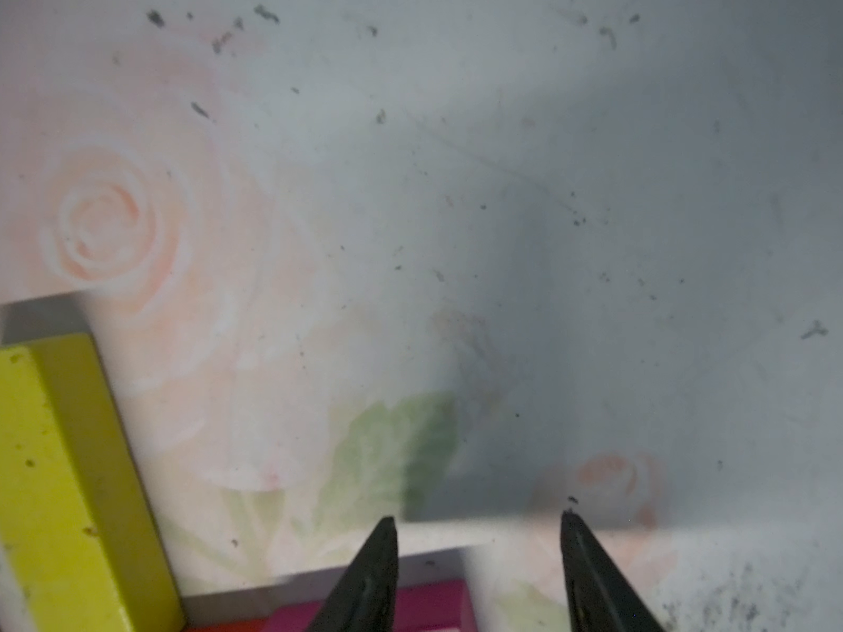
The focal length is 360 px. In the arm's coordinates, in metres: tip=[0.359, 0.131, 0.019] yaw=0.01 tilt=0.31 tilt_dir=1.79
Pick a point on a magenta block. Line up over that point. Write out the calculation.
Magenta block: pixel (437, 606)
Going straight down, the gripper lands at: (470, 509)
Error right in the picture ≈ -0.009 m
Error up in the picture ≈ -0.022 m
Picture right, in the arm's axes = (cos(yaw), sin(yaw)) = (cos(0.01), sin(0.01)) = (1.000, 0.010)
Picture up, in the arm's axes = (-sin(yaw), cos(yaw)) = (-0.010, 1.000)
Move = error right * picture right + error up * picture up = -0.009 * (1.000, 0.010) + (-0.022) * (-0.010, 1.000) = (-0.009, -0.022) m
Target = tip + move = (0.359, 0.131) + (-0.009, -0.022) = (0.350, 0.109) m
Distance to move = sqrt((-0.009)^2 + (-0.022)^2) = 0.024 m
Lined up already (within 0.02 m)? 0.024 >= 0.02, so no
